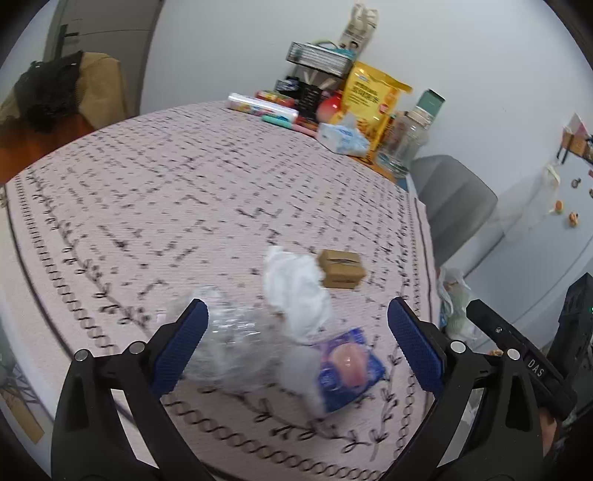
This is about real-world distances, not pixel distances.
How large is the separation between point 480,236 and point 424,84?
0.838 m

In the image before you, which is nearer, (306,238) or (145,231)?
(145,231)

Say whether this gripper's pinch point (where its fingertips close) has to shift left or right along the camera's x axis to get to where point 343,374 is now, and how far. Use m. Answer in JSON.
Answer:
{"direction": "right", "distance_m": 0.037}

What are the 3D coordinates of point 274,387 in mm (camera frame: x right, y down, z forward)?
(-16, 112, 142)

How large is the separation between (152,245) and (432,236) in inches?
35.42

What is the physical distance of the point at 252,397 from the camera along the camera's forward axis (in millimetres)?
132

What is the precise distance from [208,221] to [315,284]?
0.139 metres

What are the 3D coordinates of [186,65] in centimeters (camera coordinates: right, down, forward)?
(-69.1, -108.6, 100.4)

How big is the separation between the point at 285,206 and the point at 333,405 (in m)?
0.244

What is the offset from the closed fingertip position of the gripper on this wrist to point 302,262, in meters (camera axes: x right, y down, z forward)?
(0.005, -0.015, 0.048)

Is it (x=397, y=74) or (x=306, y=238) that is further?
(x=397, y=74)

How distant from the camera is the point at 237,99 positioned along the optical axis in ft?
1.736

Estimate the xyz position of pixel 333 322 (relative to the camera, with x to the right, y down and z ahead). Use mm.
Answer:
(35, 81, 204)

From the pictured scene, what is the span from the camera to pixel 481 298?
86.8cm

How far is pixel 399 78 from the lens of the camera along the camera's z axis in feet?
2.429

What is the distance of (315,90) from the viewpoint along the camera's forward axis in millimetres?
758

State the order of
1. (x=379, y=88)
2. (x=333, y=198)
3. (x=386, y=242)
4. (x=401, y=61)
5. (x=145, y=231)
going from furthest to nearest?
(x=401, y=61) → (x=379, y=88) → (x=333, y=198) → (x=386, y=242) → (x=145, y=231)

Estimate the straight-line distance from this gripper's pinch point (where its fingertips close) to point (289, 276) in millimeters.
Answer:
44

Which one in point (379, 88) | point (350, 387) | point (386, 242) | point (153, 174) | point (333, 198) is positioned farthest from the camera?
point (379, 88)

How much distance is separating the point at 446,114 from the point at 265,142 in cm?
85.8

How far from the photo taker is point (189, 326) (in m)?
0.086

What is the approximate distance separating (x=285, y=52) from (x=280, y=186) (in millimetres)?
962

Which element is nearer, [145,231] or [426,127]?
[145,231]

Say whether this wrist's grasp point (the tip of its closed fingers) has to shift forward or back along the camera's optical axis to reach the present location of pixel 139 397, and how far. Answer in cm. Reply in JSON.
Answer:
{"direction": "back", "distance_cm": 9.1}

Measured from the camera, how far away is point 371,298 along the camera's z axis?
243 millimetres

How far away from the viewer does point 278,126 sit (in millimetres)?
564

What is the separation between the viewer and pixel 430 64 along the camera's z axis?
642 mm
